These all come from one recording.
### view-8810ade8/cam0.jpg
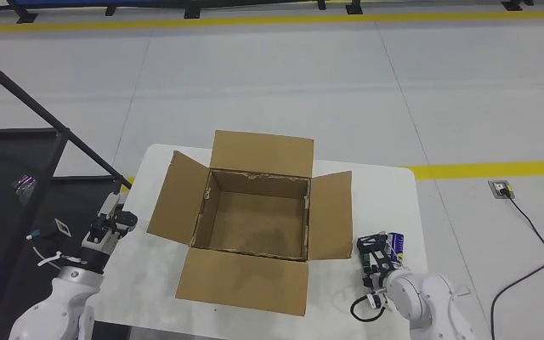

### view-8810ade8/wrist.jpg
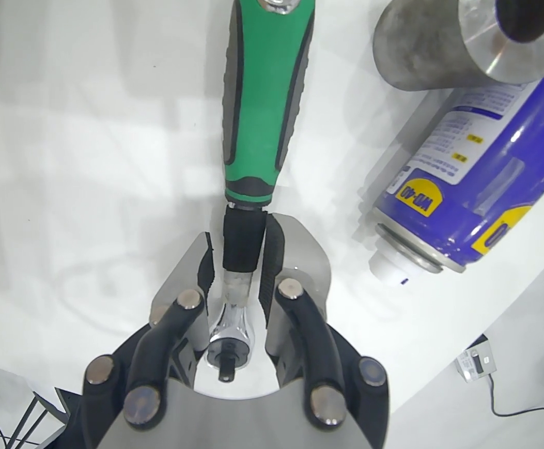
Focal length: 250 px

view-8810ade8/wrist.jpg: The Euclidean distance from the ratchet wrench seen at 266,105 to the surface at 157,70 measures 5.6 cm.
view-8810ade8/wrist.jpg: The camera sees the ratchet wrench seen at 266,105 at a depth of 8.4 cm.
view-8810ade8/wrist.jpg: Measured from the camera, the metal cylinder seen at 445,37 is 6.3 cm away.
